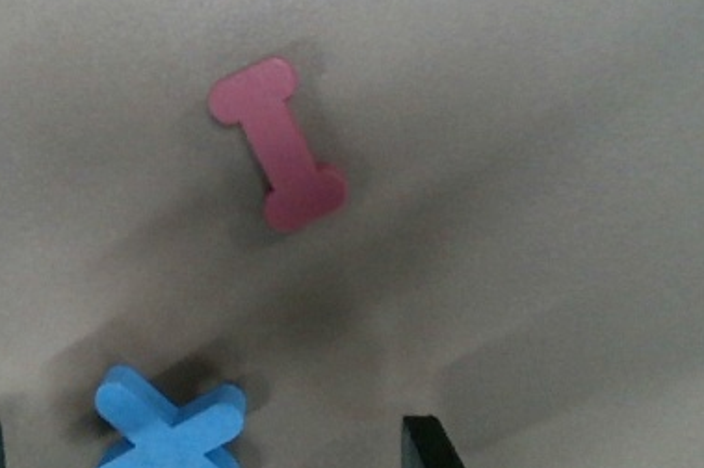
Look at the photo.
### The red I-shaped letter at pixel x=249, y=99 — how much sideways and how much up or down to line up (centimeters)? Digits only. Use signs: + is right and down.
[1.0, -7.6]

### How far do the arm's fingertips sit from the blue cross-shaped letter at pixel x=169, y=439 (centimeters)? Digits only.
1.4

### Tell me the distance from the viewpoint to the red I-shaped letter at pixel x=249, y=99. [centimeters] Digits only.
13.4

